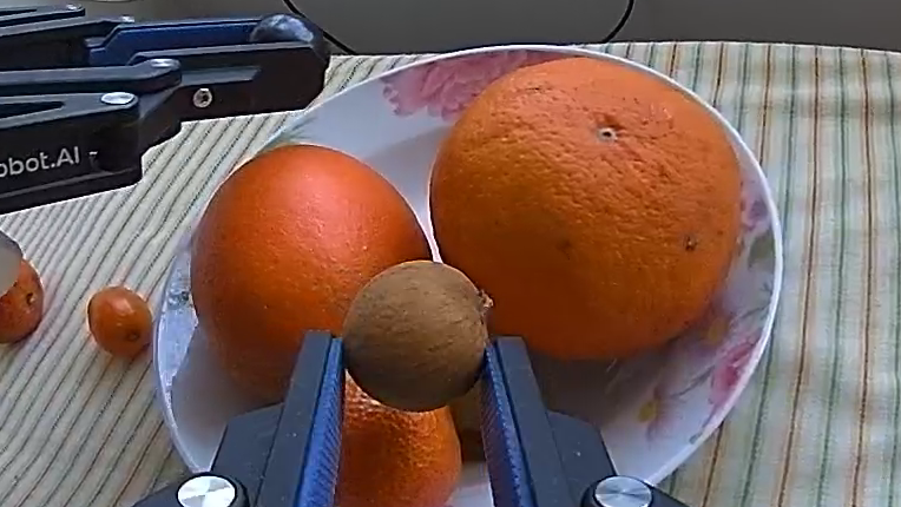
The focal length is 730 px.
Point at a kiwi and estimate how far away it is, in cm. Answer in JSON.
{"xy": [414, 335], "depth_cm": 11.4}
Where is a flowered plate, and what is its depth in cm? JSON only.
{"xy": [657, 405], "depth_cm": 15.1}
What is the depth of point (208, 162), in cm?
31.8
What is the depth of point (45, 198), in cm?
12.9
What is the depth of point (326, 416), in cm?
9.7
